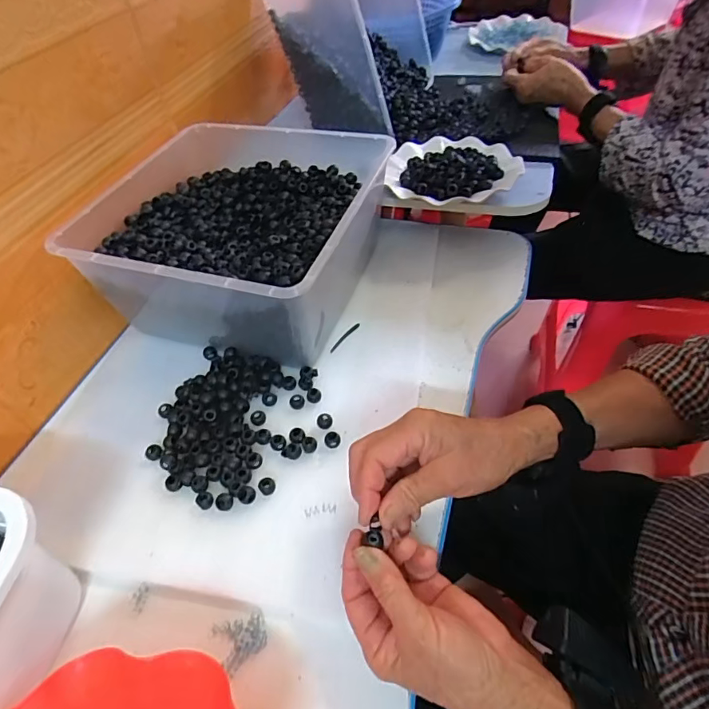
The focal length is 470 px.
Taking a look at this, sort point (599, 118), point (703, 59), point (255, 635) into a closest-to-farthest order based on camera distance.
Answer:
1. point (255, 635)
2. point (703, 59)
3. point (599, 118)

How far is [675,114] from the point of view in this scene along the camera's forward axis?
0.655m

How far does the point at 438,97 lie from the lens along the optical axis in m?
0.810

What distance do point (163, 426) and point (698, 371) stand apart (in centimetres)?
48.4

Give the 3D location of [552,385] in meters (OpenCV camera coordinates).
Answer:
(0.436, 0.068, 1.037)

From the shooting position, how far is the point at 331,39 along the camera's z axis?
0.715 metres

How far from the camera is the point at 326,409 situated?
0.483 m

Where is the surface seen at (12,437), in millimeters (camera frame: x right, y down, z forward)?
(-355, 87, 488)

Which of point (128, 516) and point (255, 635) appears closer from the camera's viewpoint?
point (255, 635)

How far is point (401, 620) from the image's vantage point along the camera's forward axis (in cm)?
29.5

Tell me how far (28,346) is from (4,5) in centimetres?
31.0

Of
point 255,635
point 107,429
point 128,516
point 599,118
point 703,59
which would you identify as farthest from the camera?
point 599,118

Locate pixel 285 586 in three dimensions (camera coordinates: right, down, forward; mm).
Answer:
(-56, 187, 379)

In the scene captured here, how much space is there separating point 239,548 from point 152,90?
56.8cm

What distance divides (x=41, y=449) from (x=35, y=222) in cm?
23.6

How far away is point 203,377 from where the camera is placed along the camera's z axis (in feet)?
1.691

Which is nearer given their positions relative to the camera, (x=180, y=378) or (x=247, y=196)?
(x=180, y=378)

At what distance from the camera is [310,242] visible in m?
0.517

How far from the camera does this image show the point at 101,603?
392 mm

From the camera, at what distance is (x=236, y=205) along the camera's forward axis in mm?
636

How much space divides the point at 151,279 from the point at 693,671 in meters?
0.546

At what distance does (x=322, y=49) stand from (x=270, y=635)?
756 millimetres

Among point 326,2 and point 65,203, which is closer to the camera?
point 65,203
